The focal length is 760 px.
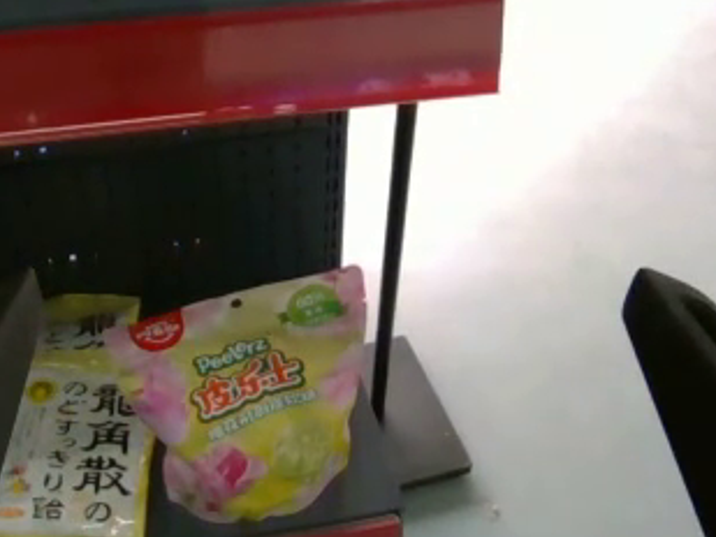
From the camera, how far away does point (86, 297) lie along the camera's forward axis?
0.73 meters

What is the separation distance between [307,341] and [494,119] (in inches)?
53.70

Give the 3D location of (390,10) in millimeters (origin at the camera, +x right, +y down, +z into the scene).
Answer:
(12, -97, 300)

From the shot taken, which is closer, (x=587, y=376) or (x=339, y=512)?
(x=339, y=512)

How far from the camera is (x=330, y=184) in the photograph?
735 millimetres

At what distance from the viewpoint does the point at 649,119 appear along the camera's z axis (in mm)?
1820

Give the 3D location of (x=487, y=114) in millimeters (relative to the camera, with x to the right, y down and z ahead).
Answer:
(289, -345, 1803)

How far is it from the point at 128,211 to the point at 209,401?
0.840 feet

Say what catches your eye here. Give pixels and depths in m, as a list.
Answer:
- yellow bag [70,427]: 0.608 m
- pink bag [253,390]: 0.525 m

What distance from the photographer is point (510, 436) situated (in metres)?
1.20

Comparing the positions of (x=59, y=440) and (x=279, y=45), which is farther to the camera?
(x=59, y=440)

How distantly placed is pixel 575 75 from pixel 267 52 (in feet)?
5.79

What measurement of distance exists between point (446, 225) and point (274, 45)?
49.50 inches

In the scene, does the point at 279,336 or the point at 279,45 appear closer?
the point at 279,45

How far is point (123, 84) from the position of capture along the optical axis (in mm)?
279

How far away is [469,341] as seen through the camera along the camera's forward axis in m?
1.33

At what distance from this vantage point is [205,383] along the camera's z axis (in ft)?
1.67

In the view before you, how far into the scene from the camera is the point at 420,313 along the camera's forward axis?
1.37 metres
